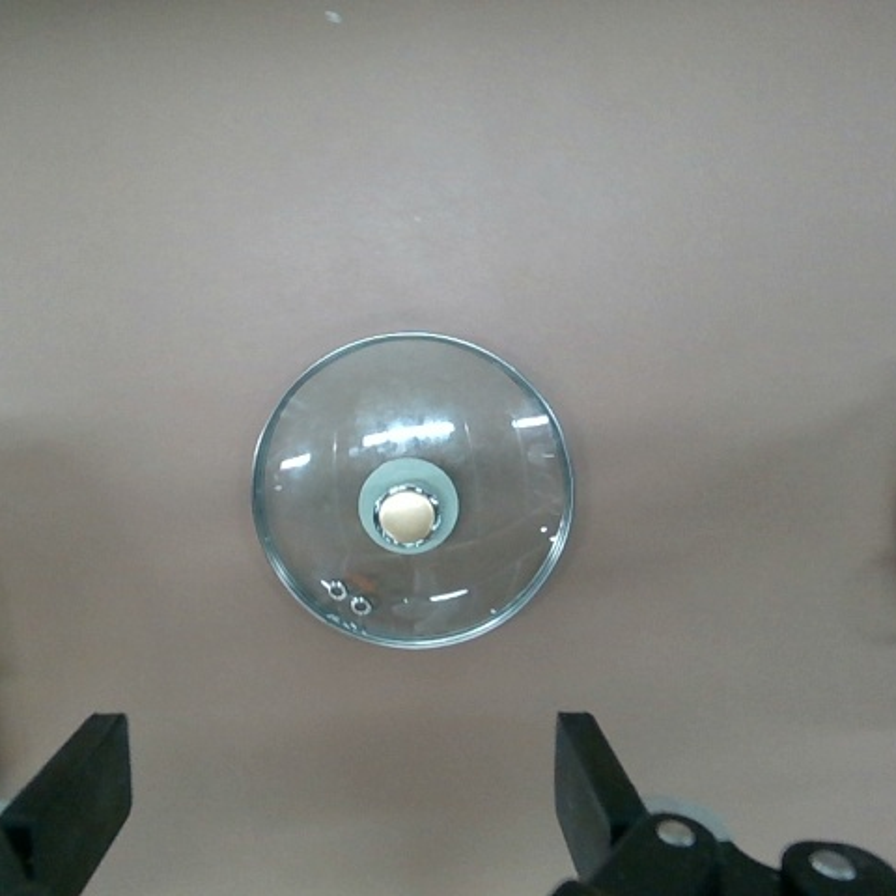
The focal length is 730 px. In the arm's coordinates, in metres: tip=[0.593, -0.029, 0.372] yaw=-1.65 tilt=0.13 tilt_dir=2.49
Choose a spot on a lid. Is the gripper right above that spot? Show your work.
Lid: pixel (411, 476)
Spot straight below the gripper: (412, 440)
Offset right in the picture ≈ -0.001 m
Offset up in the picture ≈ -0.024 m
Picture right, in the arm's axes = (cos(yaw), sin(yaw)) = (cos(-1.65), sin(-1.65)) = (-0.079, -0.997)
Picture up, in the arm's axes = (-sin(yaw), cos(yaw)) = (0.997, -0.079)
Move = offset right * picture right + offset up * picture up = -0.001 * (-0.079, -0.997) + (-0.024) * (0.997, -0.079) = (-0.024, 0.003) m
New position = tip + move = (0.593, -0.029) + (-0.024, 0.003) = (0.569, -0.026) m
Distance to move = sqrt((-0.024)^2 + 0.003^2) = 0.024 m
Lined up (within 0.02 m)? 0.024 >= 0.02, so no
